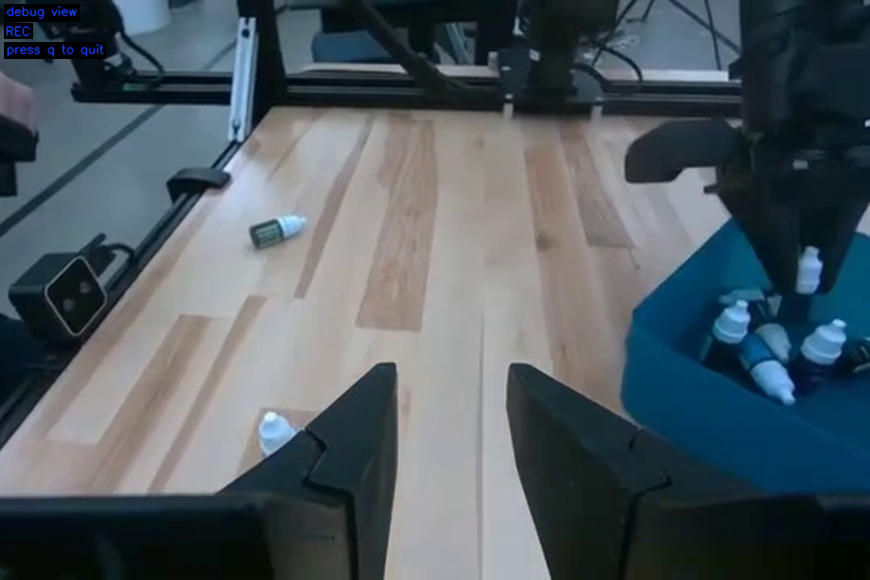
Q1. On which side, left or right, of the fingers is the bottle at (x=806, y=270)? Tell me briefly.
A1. With the gripper as reference, the bottle at (x=806, y=270) sits to the right.

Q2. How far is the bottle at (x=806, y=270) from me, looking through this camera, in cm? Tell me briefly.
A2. The depth of the bottle at (x=806, y=270) is 30.4cm.

